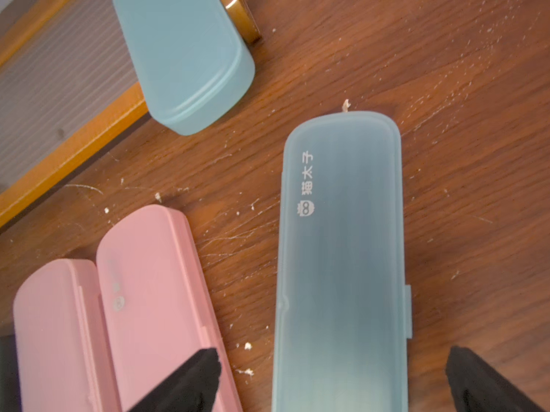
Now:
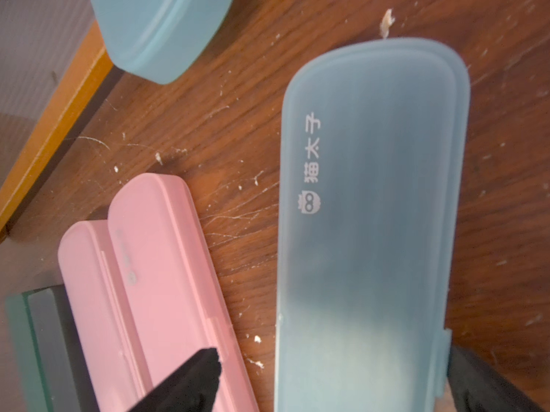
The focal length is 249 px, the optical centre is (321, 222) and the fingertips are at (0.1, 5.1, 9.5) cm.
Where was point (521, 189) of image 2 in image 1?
[433, 193]
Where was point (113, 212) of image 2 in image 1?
[105, 244]
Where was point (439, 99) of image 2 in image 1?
[384, 144]
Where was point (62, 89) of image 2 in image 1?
[71, 142]
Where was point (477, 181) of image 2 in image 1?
[409, 191]
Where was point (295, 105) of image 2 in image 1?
[294, 148]
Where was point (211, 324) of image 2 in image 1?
[206, 332]
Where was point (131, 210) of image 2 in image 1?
[133, 236]
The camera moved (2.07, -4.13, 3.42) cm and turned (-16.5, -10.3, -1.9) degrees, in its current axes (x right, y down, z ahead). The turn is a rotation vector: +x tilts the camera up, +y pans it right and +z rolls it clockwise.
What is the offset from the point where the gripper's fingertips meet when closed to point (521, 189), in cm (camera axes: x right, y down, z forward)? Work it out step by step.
Same point in image 1: (433, 193)
Lens distortion: small
Without the rotation = (433, 193) rotated by (16.5, 10.3, 1.9) degrees = (508, 113)
Shift in y = 113 - 189 = -76 px
Pixels from centre = 113 - 222 = -109 px
Depth = (focal length * move down - pixels from centre * move ahead) / shift = (249 * (-4.13) - (-109) * 3.42) / (-76) = (-1028.37 - (-372.78)) / (-76) = -655.59 / (-76) = 8.6 cm
Right of the camera = (x - centre x) * depth / focal length = (521 - 321) * 8.6 / 249 = 6.9 cm
Down from the camera = (y - centre y) * depth / focal length = (189 - 222) * 8.6 / 249 = -1.1 cm
From the fingertips = (right, down, depth) - fingertips = (6.9, -1.1, 8.6) - (0.1, 5.1, 9.5) = (6.8, -6.2, -0.9) cm
Would closing now pinch that exact spot? no
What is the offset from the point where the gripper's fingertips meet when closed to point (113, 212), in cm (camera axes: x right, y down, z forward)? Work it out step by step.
Same point in image 1: (105, 244)
Lens distortion: small
Without the rotation = (105, 244) rotated by (16.5, 10.3, 1.9) degrees = (171, 167)
Shift in x = 171 - 113 = 58 px
Pixels from centre = 171 - 321 = -150 px
Depth = (focal length * move right - pixels from centre * move ahead) / shift = (249 * 2.07 - (-150) * 3.42) / 58 = (515.43 - (-513)) / 58 = 1028.43 / 58 = 17.7 cm
Right of the camera = (x - centre x) * depth / focal length = (113 - 321) * 17.7 / 249 = -14.8 cm
Down from the camera = (y - centre y) * depth / focal length = (212 - 222) * 17.7 / 249 = -0.7 cm
From the fingertips = (right, down, depth) - fingertips = (-14.8, -0.7, 17.7) - (0.1, 5.1, 9.5) = (-14.9, -5.8, 8.2) cm
Would closing now pinch that exact spot? no
